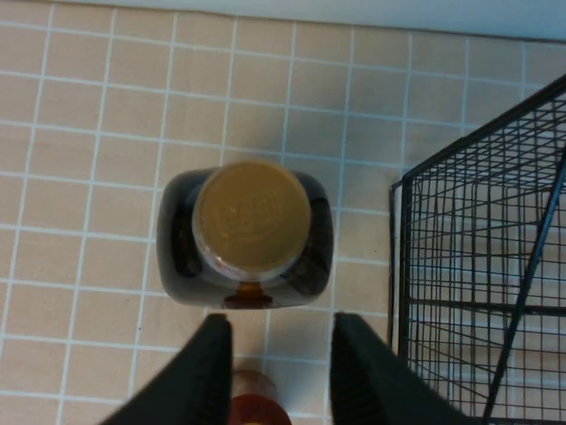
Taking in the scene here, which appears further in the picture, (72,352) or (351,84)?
(351,84)

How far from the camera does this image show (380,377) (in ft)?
0.28

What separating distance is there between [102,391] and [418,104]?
33.3cm

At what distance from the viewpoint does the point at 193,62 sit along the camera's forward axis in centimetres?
43.4

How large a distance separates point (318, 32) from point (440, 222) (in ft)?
0.61

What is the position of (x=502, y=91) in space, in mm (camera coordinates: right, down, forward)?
(184, -101, 454)

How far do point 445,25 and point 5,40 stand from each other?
355mm

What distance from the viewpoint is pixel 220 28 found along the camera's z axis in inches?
17.35

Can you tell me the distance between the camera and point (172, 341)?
39.6 cm

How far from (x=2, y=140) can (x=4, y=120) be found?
0.053ft

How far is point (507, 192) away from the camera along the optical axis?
435 millimetres

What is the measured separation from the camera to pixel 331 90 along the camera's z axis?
44.0 cm

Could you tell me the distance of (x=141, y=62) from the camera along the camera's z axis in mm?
430

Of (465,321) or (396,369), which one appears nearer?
(396,369)

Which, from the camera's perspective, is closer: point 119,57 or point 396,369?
point 396,369

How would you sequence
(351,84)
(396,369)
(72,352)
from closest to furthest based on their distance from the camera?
(396,369) < (72,352) < (351,84)

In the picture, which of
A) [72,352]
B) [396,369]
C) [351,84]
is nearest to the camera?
[396,369]

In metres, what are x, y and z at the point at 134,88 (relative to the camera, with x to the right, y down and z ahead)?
(-0.118, -0.099, 0.425)

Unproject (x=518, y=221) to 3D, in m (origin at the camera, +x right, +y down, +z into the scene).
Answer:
(0.189, 0.007, 0.433)

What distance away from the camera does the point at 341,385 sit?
10.4 cm

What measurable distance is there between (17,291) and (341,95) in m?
0.29

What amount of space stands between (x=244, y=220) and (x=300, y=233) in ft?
0.05

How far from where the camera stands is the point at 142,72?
42.8 cm
